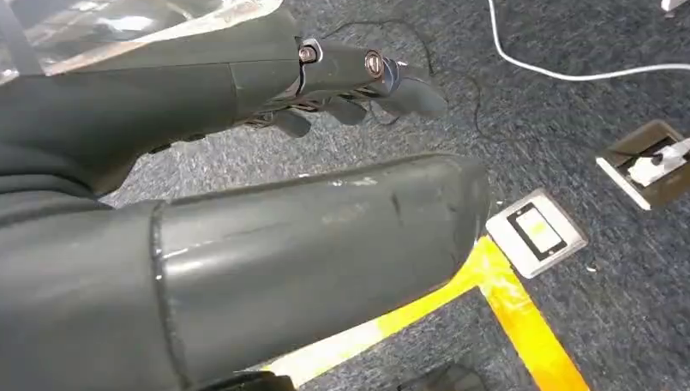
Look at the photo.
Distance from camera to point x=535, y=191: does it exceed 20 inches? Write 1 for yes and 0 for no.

1

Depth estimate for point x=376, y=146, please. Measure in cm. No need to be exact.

75 centimeters

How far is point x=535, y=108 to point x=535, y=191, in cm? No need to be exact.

16 centimeters

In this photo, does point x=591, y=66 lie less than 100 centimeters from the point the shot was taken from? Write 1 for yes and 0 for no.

1

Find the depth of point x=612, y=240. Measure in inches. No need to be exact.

22 inches

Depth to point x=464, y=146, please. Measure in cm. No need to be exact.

69 centimeters

